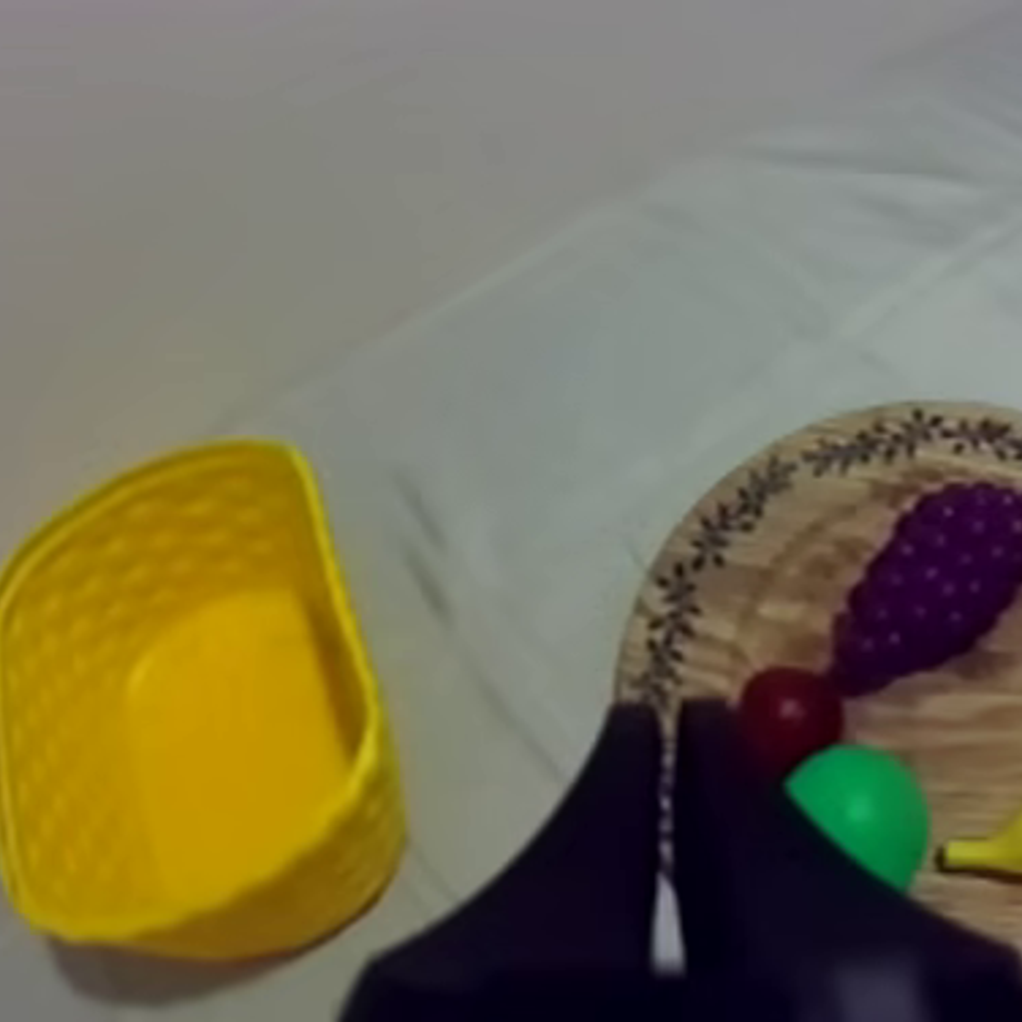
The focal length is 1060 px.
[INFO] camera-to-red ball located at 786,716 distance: 17.6 inches
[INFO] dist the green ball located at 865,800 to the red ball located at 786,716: 2.4 inches
